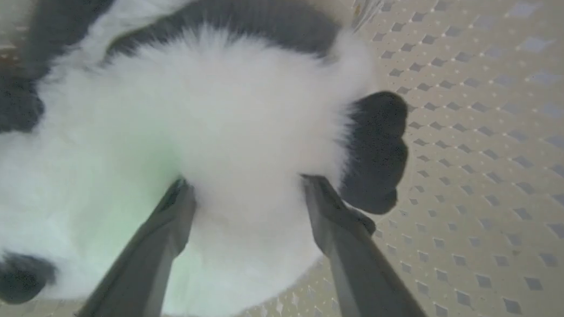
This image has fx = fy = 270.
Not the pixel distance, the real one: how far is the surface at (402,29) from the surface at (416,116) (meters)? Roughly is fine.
0.05 m

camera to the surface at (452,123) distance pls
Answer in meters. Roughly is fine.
0.15 m

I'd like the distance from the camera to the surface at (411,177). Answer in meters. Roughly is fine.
0.19 m

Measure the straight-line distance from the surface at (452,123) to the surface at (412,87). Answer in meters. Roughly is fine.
0.03 m

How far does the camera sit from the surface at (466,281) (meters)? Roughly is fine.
0.14 m

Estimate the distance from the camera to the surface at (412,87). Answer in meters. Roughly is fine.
0.17 m

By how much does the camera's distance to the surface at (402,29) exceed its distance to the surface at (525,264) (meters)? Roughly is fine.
0.03 m

